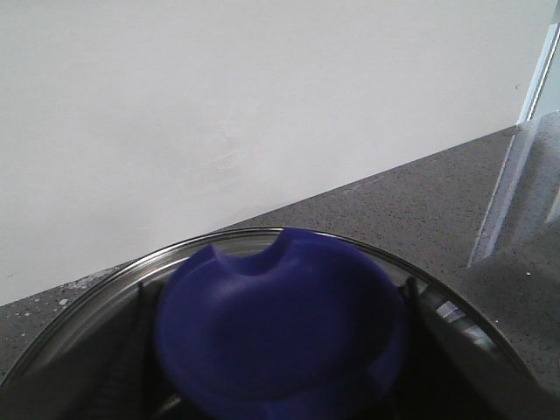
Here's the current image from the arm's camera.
A string stretched from the point at <379, 204> to the point at <98, 78> would measure 31.8 cm.
The photo places the point at <393, 195> at a depth of 50.7 cm.
Depth-wise, of the point at <379, 204> and the point at <7, 42>, the nearer is the point at <7, 42>.
